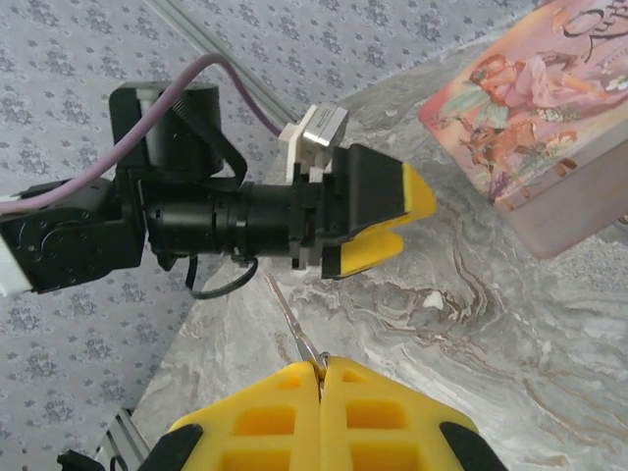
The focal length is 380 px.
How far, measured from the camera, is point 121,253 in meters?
0.238

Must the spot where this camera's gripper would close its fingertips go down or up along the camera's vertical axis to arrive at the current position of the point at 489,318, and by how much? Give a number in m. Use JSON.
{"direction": "down", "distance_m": 0.031}

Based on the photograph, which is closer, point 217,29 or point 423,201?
point 423,201

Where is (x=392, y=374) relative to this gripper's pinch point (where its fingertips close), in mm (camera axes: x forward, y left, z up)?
(250, -67, -89)

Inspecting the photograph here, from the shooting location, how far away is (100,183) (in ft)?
0.787

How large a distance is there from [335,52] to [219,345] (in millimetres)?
538

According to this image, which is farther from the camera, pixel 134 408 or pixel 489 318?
pixel 134 408

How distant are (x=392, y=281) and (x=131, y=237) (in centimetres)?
26.1

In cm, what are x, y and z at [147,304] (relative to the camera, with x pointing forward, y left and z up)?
(72.2, 31.9, -13.2)

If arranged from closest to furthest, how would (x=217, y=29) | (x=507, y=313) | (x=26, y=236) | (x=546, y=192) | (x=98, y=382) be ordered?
(x=26, y=236) → (x=546, y=192) → (x=507, y=313) → (x=98, y=382) → (x=217, y=29)

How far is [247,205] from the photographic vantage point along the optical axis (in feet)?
0.791

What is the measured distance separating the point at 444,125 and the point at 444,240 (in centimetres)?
11.3

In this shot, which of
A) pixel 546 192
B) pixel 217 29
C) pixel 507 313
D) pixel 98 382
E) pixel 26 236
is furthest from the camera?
pixel 217 29

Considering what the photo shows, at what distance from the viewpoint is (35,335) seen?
619mm

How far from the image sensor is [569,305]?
0.884 ft

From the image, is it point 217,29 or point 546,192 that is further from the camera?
point 217,29

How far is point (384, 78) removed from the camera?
68.0 cm

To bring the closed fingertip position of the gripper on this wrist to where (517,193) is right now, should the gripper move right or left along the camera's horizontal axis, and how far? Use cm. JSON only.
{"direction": "right", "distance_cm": 13.2}

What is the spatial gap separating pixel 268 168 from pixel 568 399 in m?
0.773

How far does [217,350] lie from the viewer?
58.0cm

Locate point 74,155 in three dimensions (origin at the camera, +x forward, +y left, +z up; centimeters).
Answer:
(66.6, 42.5, 14.0)

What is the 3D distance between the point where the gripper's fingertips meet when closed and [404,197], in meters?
0.148

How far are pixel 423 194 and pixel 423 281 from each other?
6.57 inches

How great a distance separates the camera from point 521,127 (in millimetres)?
273

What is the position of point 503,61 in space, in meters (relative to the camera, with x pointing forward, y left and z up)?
(0.326, -0.161, 0.149)

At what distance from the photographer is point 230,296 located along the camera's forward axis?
647 millimetres

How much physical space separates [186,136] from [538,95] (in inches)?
9.76
